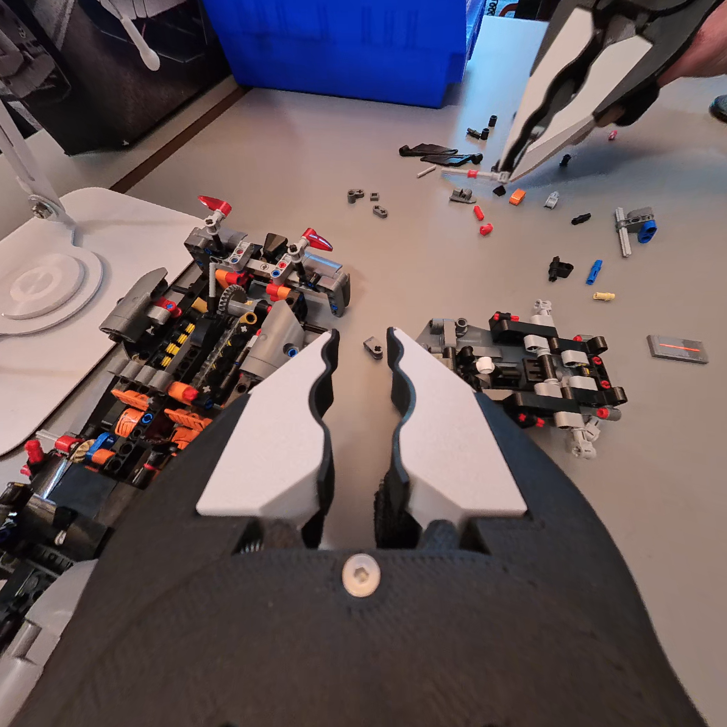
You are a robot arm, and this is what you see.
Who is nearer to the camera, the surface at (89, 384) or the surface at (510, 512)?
The surface at (510, 512).

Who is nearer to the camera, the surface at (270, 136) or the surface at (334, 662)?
The surface at (334, 662).

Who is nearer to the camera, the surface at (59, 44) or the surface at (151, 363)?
The surface at (151, 363).

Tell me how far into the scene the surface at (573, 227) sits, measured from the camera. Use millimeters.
260 millimetres.

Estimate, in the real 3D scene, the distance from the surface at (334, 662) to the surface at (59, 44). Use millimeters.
457 millimetres.

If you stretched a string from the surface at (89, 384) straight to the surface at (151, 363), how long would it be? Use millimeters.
73 millimetres.

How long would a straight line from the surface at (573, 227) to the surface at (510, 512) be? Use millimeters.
288 millimetres.

